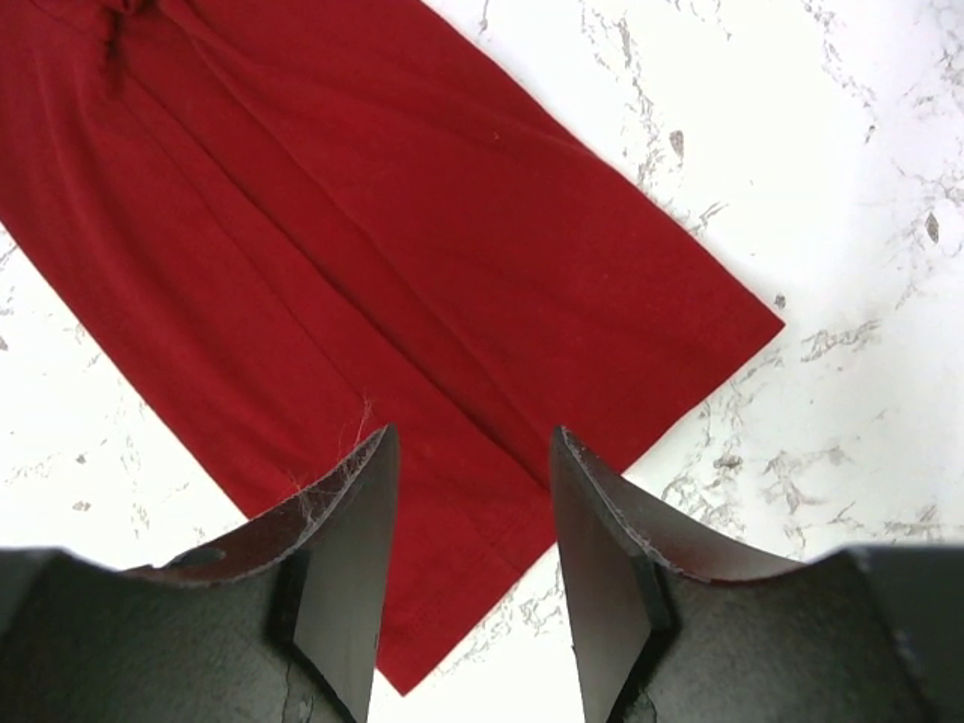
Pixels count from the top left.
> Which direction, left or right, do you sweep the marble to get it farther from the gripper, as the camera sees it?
right
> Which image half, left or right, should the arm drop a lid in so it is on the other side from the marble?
left
